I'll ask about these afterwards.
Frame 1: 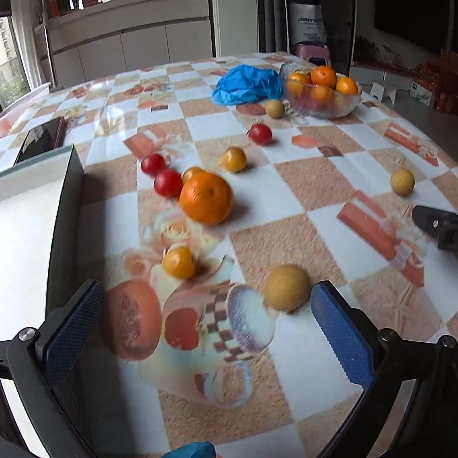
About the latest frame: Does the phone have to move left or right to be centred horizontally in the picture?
right
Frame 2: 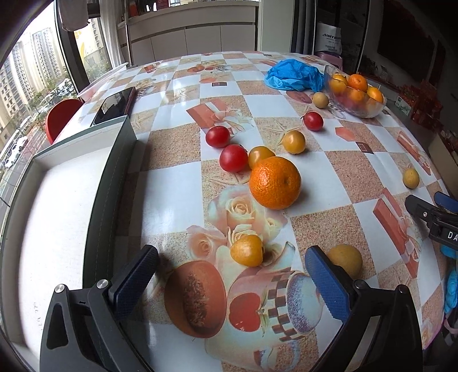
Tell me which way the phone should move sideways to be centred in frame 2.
right
